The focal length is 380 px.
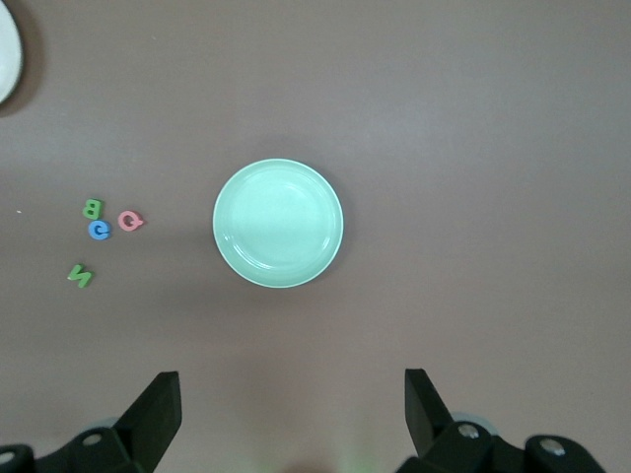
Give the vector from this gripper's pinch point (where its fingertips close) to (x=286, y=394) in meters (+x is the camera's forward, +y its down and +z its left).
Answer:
(0.493, 0.211, 0.043)

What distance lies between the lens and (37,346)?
654 millimetres

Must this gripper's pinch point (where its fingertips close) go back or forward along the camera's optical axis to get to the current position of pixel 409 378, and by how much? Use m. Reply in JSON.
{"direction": "back", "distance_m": 0.026}

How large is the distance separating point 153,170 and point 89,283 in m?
0.22

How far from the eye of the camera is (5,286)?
2.089 ft

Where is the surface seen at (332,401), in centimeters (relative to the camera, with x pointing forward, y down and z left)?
(65.6, 28.2, -2.6)

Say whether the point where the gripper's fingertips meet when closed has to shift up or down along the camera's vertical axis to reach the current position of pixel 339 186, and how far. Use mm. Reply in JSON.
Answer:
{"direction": "up", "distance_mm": 139}

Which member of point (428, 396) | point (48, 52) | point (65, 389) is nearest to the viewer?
point (428, 396)

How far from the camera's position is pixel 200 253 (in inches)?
24.30

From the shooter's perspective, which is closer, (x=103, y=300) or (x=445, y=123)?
(x=445, y=123)

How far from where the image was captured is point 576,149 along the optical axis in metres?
0.57

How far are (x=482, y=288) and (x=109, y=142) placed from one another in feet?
2.08

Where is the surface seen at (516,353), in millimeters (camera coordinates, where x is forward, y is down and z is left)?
(632, 193, -331)

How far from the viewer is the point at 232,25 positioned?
1.828 feet

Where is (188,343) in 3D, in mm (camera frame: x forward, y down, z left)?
(645, 179, 219)

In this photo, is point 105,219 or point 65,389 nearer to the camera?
point 105,219

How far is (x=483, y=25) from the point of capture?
0.55 metres

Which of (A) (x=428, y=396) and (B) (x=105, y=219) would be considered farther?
(B) (x=105, y=219)

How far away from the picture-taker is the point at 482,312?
622 mm

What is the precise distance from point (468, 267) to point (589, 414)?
34.1 cm

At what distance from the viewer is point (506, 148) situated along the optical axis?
0.58 meters

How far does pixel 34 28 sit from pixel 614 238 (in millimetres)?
945

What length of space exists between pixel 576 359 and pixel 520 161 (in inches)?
13.65

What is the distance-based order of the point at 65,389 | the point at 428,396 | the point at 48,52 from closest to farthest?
the point at 428,396
the point at 48,52
the point at 65,389

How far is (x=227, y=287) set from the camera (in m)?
0.63

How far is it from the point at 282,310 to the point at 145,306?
0.23m

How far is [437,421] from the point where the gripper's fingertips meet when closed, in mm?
69
